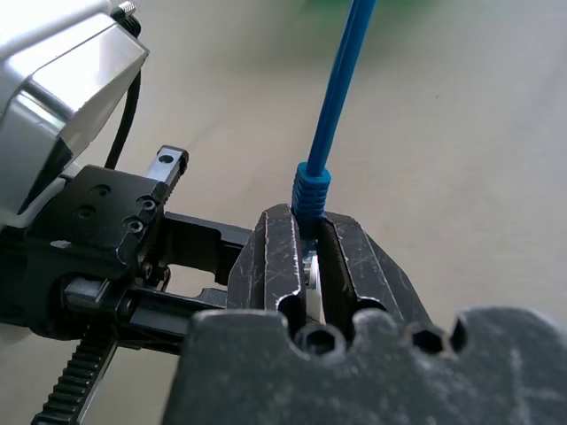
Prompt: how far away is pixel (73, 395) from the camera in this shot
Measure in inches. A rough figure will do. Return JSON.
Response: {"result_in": 4}

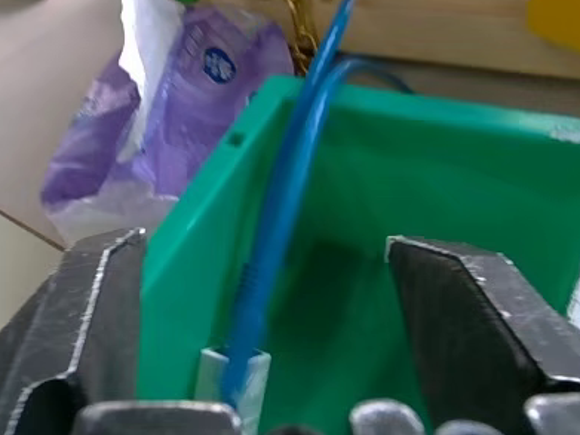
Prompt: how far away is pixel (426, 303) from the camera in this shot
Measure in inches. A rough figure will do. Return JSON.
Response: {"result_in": 4}

